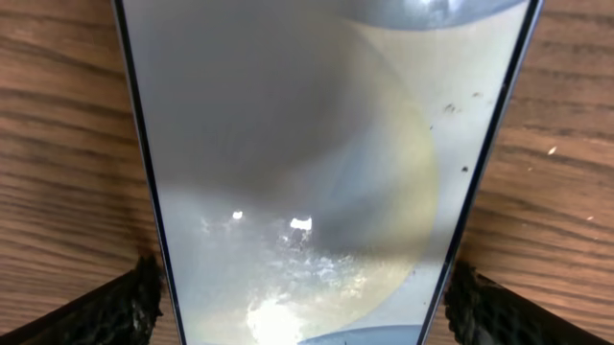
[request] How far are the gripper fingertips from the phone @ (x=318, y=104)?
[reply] 55 millimeters
